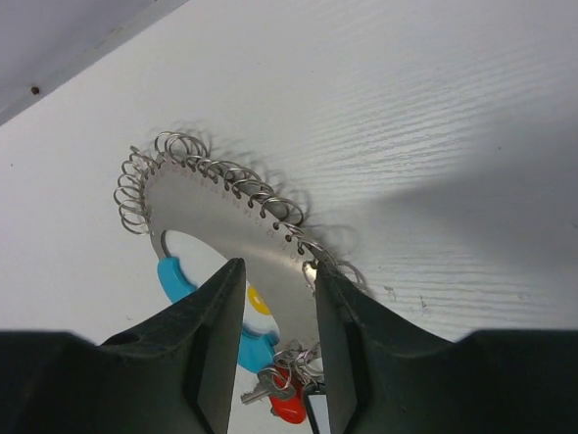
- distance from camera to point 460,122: 147mm
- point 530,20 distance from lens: 127mm
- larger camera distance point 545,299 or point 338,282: point 545,299
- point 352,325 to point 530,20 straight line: 120mm
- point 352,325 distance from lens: 81mm
